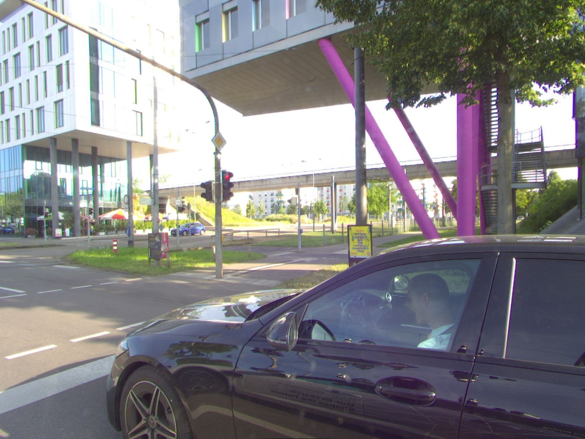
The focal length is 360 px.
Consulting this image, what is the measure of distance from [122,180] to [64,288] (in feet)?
163

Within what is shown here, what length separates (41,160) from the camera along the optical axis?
44.6 metres

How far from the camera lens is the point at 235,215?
75.3 metres

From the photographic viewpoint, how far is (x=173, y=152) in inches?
1936

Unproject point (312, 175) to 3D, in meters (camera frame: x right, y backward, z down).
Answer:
(2.56, -46.57, -5.48)

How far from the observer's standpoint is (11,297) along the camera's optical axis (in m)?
7.60

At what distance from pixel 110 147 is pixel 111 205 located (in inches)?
387

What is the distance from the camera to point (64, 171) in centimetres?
4696

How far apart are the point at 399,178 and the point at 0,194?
169 feet

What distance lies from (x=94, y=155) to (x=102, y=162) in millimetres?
6740

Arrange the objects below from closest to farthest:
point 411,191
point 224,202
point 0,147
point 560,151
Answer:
point 224,202
point 411,191
point 560,151
point 0,147

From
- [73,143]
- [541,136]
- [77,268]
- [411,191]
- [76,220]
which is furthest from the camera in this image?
[73,143]

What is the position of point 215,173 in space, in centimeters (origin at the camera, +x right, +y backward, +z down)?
(-220, -1029, -126)

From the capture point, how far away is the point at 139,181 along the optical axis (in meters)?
79.5

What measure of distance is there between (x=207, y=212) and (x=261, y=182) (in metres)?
22.5

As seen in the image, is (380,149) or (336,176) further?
(336,176)

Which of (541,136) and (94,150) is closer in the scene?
(541,136)

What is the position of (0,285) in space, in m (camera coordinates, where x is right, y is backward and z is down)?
(-7.33, -9.05, 1.59)

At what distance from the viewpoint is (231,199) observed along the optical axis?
1022cm

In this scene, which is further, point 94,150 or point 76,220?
point 94,150

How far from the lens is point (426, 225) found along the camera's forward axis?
18524 mm

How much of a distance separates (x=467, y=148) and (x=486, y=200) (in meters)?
7.78

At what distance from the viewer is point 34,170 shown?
145ft
